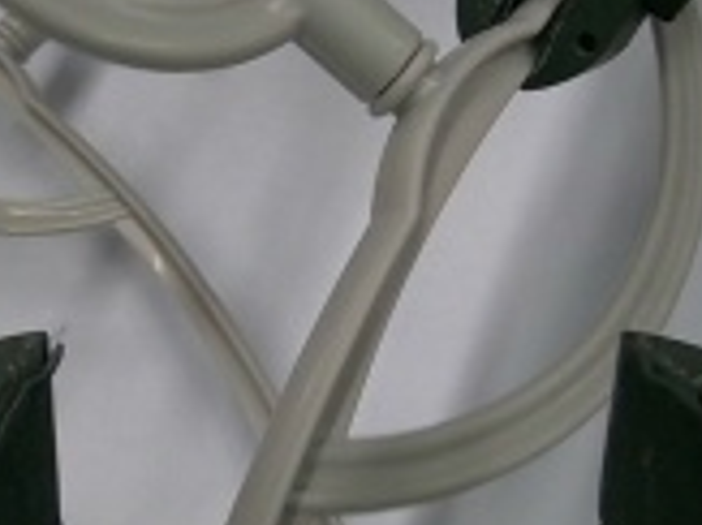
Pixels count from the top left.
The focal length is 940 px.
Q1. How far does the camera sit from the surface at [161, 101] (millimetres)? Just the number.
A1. 280

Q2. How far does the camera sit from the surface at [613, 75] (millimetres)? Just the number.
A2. 292

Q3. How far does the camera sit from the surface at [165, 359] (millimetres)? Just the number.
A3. 243

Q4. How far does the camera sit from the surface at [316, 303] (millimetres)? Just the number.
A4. 254

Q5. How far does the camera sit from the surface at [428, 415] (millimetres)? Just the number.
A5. 242

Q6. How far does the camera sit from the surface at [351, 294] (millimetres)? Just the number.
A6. 124

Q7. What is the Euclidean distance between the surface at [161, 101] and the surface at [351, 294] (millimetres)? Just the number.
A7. 174

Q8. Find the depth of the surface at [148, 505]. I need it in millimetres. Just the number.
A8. 225

